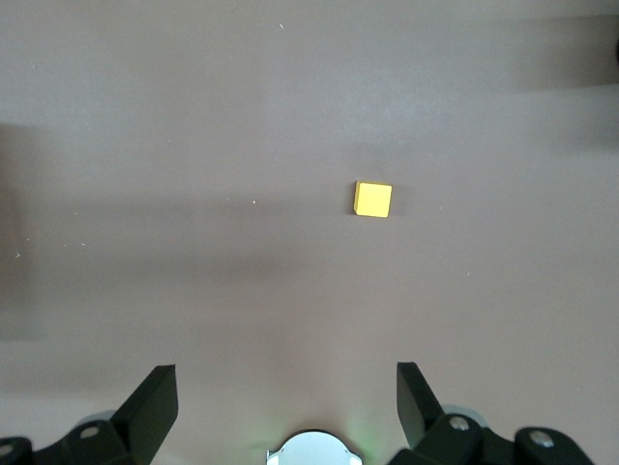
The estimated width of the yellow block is 5.4cm.
